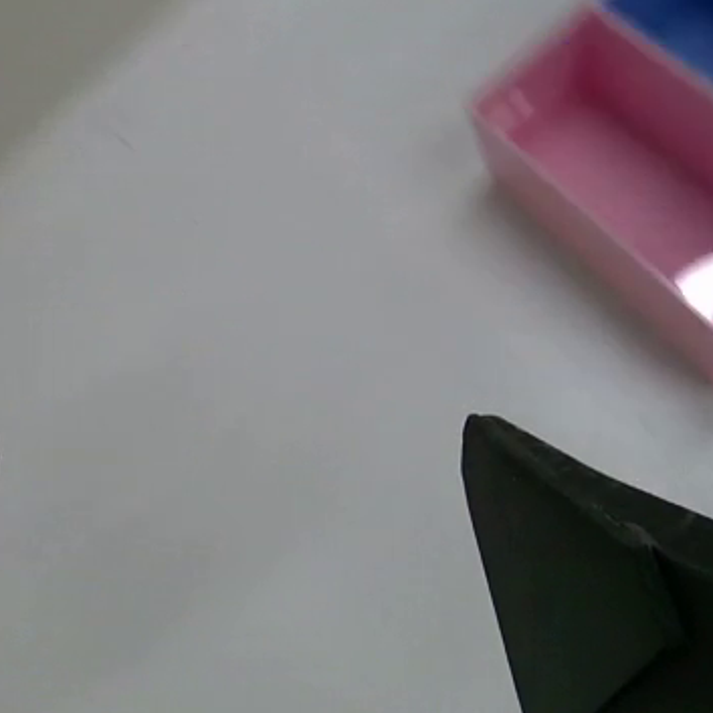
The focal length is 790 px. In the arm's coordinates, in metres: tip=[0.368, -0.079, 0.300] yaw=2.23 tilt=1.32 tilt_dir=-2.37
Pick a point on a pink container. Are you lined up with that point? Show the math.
Pink container: at (711, 223)
Going straight down, the gripper lands at: (488, 587)
Gap right in the picture ≈ 0.134 m
Gap up in the picture ≈ 0.168 m
Picture right, in the arm's axes = (cos(yaw), sin(yaw)) = (cos(2.23), sin(2.23)) = (-0.612, 0.790)
Picture up, in the arm's axes = (-sin(yaw), cos(yaw)) = (-0.790, -0.612)
Move = gap right * picture right + gap up * picture up = 0.134 * (-0.612, 0.790) + 0.168 * (-0.790, -0.612) = (-0.215, 0.003) m
New position = tip + move = (0.368, -0.079) + (-0.215, 0.003) = (0.153, -0.076) m
Length of the move = sqrt((-0.215)^2 + 0.003^2) = 0.215 m
Lined up (within 0.02 m)? 0.215 >= 0.02, so no
